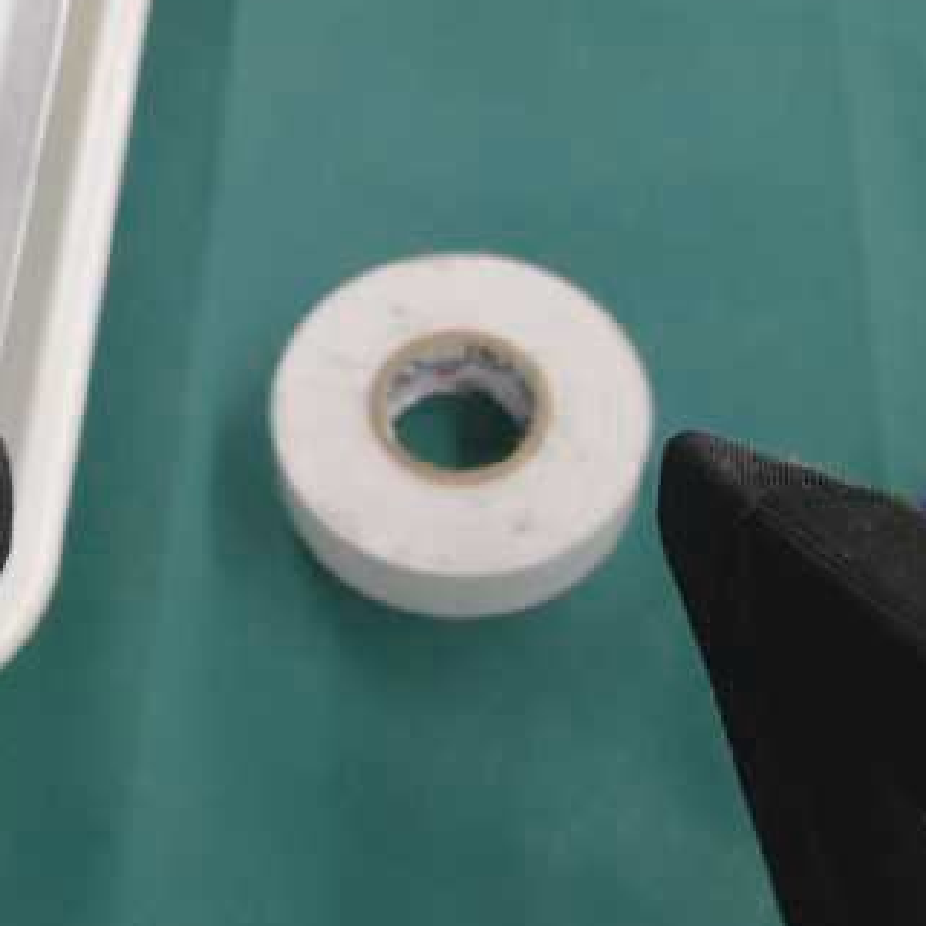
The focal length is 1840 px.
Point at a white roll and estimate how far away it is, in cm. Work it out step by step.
Pixel: (439, 543)
Edge pixels: (272, 435), (650, 435)
Size in the image = 650 − 272 = 378 px
Actual size ≈ 7.5 cm
Distance = focal length × actual size ÷ size in the image = 1840 × 7.5 ÷ 378 = 36.5 cm
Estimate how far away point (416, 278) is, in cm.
38.9
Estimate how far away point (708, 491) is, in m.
0.150
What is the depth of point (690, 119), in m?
0.433
